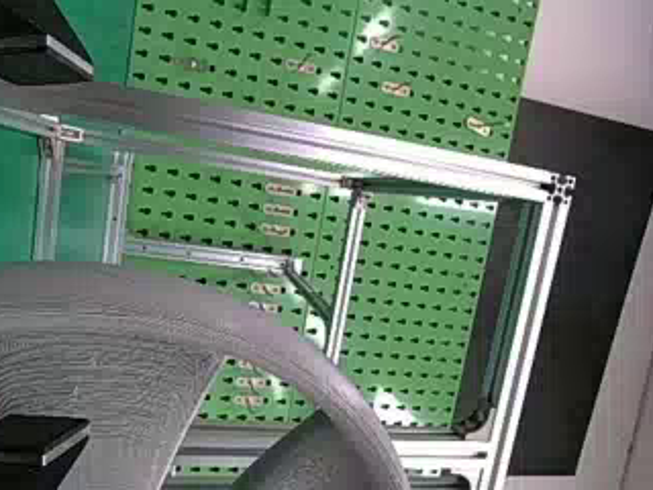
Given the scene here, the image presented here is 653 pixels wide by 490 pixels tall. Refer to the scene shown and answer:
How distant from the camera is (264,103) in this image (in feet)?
3.430

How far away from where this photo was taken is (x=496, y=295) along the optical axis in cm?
133.4

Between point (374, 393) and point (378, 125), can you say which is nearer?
point (378, 125)

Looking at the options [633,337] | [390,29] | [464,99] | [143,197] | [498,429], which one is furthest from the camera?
[633,337]

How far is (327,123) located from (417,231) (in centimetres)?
37.3

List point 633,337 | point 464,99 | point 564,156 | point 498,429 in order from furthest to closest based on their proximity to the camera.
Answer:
point 633,337, point 564,156, point 464,99, point 498,429

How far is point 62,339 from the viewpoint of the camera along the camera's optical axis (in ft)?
0.449

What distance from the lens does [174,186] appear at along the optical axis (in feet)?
3.332

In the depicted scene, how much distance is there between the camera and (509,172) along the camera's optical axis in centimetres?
28.7

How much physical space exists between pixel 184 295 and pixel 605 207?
159.9 cm

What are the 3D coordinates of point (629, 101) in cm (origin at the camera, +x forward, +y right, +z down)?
(144.9, 96.7, -46.0)

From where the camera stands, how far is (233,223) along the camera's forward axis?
1.065 meters

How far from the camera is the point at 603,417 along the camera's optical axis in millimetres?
1625

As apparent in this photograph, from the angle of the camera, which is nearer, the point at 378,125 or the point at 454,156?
the point at 454,156

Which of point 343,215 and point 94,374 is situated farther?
point 343,215

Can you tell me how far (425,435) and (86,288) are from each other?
0.257 metres

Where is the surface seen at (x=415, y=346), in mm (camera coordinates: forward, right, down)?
(1243, 246, 283)

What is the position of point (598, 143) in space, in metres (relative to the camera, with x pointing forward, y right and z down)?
(1.387, 0.834, -0.310)

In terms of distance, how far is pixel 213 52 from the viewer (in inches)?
39.38

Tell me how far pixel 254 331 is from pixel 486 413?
0.238m

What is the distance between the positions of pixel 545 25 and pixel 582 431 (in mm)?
1345

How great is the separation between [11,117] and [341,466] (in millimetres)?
464

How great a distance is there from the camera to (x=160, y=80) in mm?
978
